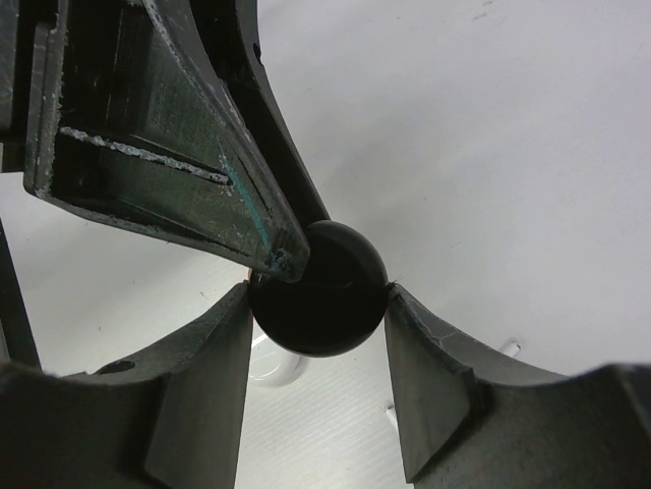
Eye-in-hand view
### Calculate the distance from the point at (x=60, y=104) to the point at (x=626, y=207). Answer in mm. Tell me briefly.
It's about 302 millimeters.

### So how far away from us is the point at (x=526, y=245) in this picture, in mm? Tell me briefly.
I'd say 259 millimeters.

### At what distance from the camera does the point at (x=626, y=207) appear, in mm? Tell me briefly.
Looks like 251 millimeters.

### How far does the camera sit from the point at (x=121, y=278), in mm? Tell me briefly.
Maybe 319 millimeters.

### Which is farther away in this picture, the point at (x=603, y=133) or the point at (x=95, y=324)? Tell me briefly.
The point at (x=95, y=324) sits farther back.

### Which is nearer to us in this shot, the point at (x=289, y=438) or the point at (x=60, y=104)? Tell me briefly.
That's the point at (x=60, y=104).

